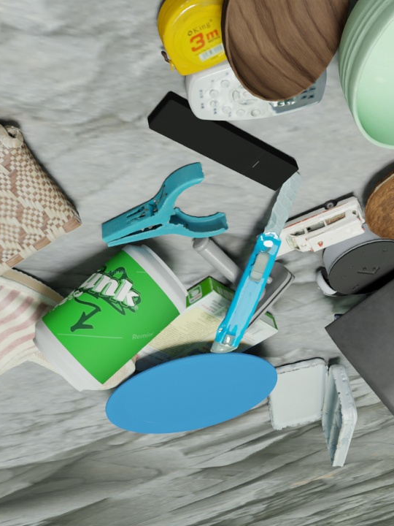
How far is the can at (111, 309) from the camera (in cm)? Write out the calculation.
Edge pixels: (164, 262), (56, 371)
Actual size across the view ≈ 15.1 cm
Apparent size = √((164 - 56)² + (371 - 262)²) = 153 px
Focal length ≈ 670 px
Distance from the camera = focal length · actual size / apparent size = 670 · 15.1 / 153 = 66.1 cm
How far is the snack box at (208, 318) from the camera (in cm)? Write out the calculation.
Edge pixels: (137, 354), (277, 327)
Actual size across the view ≈ 17.5 cm
Apparent size = √((277 - 137)² + (354 - 327)²) = 143 px
Distance from the camera = focal length · actual size / apparent size = 670 · 17.5 / 143 = 82.0 cm
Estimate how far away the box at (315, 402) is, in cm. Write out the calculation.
Edge pixels: (335, 364), (335, 467)
Actual size across the view ≈ 15.5 cm
Apparent size = 467 - 364 = 103 px
Distance from the camera = focal length · actual size / apparent size = 670 · 15.5 / 103 = 100.8 cm
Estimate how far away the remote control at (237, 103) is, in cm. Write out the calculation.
Edge pixels: (186, 90), (324, 90)
Actual size across the view ≈ 11.2 cm
Apparent size = 324 - 186 = 138 px
Distance from the camera = focal length · actual size / apparent size = 670 · 11.2 / 138 = 54.4 cm
